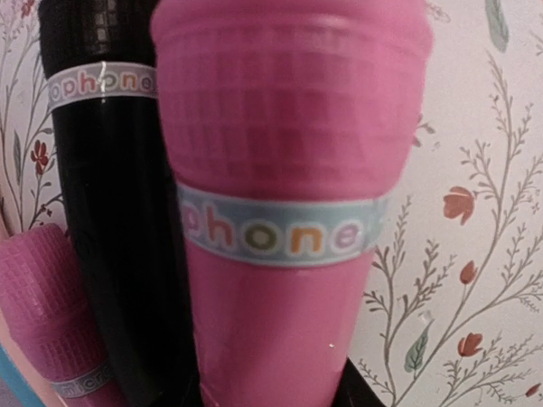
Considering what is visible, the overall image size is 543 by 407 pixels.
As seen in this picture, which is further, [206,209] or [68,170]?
[68,170]

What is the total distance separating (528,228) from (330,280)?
86 millimetres

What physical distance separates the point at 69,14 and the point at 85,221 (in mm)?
58

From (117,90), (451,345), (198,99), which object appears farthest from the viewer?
(451,345)

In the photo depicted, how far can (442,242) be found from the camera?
0.091 m

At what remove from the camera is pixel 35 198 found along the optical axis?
125 mm

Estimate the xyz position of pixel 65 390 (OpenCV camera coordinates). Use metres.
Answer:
(-0.085, 0.078, 0.091)

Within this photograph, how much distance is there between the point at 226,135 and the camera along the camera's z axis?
0.046m

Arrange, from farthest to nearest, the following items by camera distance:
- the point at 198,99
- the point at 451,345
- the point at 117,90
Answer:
the point at 451,345
the point at 117,90
the point at 198,99

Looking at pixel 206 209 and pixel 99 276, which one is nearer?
pixel 206 209

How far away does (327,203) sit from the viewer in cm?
4.8

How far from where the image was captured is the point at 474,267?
0.295 ft

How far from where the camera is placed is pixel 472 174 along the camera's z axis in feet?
0.280

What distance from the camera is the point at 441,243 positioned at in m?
0.091

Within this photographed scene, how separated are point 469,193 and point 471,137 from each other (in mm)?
18

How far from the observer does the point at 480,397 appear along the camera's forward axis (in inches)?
3.80

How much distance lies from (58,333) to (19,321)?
1.7 cm

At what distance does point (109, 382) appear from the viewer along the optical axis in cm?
10.2

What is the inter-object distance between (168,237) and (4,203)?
133mm

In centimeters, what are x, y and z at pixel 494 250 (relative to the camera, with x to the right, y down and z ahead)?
(7.8, 1.7, 8.7)

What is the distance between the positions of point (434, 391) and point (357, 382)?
0.066m

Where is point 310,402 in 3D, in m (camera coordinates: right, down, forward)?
(0.009, 0.047, 0.063)

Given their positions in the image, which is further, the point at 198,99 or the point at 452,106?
the point at 452,106
